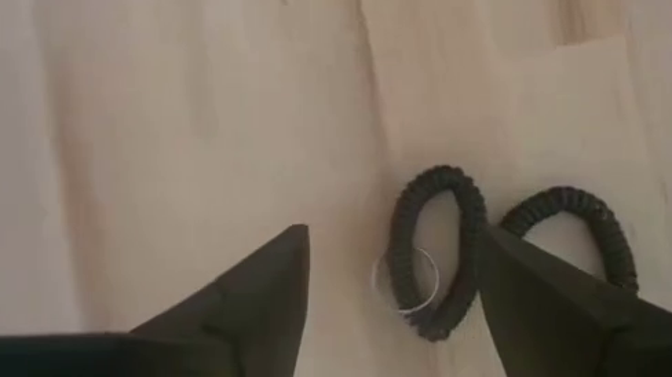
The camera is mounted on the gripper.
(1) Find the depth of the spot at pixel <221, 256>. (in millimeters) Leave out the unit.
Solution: 182
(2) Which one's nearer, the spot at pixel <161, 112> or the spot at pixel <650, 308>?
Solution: spot at pixel <650, 308>
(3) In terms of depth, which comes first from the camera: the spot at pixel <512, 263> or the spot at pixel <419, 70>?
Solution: spot at pixel <512, 263>
